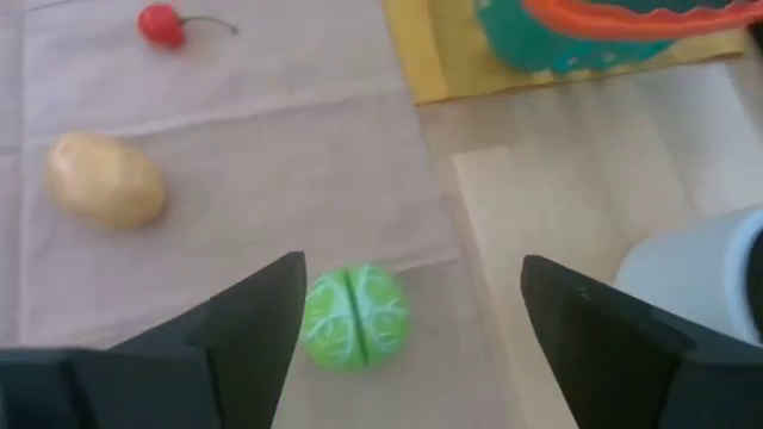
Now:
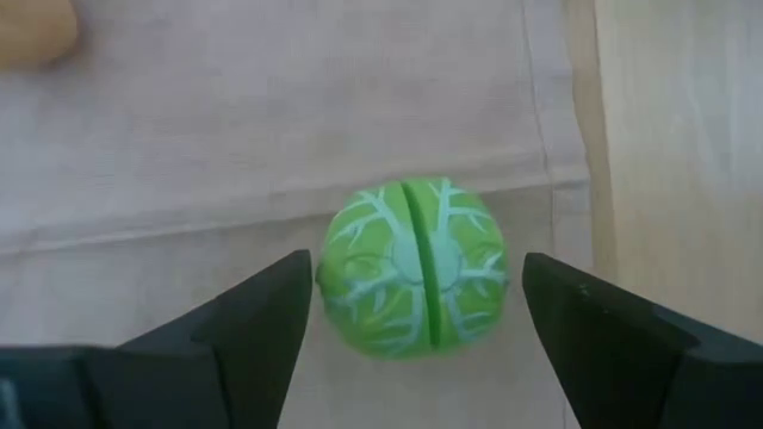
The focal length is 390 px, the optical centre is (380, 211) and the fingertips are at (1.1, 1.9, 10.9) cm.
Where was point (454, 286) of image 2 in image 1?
[370, 317]
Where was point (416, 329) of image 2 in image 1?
[351, 344]
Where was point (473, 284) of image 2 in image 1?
[381, 315]
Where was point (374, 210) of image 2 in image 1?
[326, 282]
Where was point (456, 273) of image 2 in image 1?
[370, 310]
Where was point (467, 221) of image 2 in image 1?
[376, 282]
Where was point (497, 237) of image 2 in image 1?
[396, 290]
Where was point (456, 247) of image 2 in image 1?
[369, 296]
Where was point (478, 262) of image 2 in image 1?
[383, 303]
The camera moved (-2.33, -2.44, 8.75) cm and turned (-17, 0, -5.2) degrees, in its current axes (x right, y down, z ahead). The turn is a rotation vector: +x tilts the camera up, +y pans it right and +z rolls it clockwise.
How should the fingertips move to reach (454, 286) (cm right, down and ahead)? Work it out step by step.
Same point in image 1: (370, 317)
Lens distortion: small
With the camera's turn undone = (370, 317) rotated by (17, 0, 5.2) degrees = (366, 198)
Parallax in x = 366 - 454 = -88 px
Pixels from centre = 366 - 380 = -14 px
Depth = (focal length * move right - pixels from centre * move ahead) / parallax = (390 * (-2.33) - (-14) * 8.75) / (-88) = (-908.7 - (-122.5)) / (-88) = -786.2 / (-88) = 8.9 cm
Right of the camera = (x - centre x) * depth / focal length = (454 - 380) * 8.9 / 390 = 1.7 cm
Down from the camera = (y - centre y) * depth / focal length = (286 - 211) * 8.9 / 390 = 1.7 cm
From the fingertips = (right, down, depth) - fingertips = (1.7, 1.7, 8.9) - (1.1, 1.9, 10.9) = (0.6, -0.2, -2.0) cm
Between the fingers? yes
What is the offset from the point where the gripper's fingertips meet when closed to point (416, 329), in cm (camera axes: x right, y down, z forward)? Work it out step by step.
Same point in image 1: (351, 344)
Lens distortion: small
With the camera's turn undone = (351, 344) rotated by (17, 0, 5.2) degrees = (346, 221)
Parallax in y = 221 - 329 = -108 px
Pixels from centre = 221 - 211 = 10 px
Depth = (focal length * move down - pixels from centre * move ahead) / parallax = (390 * (-2.44) - 10 * 8.75) / (-108) = (-951.6 - 87.5) / (-108) = -1039.1 / (-108) = 9.6 cm
Right of the camera = (x - centre x) * depth / focal length = (416 - 380) * 9.6 / 390 = 0.9 cm
Down from the camera = (y - centre y) * depth / focal length = (329 - 211) * 9.6 / 390 = 2.9 cm
From the fingertips = (right, down, depth) - fingertips = (0.9, 2.9, 9.6) - (1.1, 1.9, 10.9) = (-0.2, 1.0, -1.3) cm
Between the fingers? yes
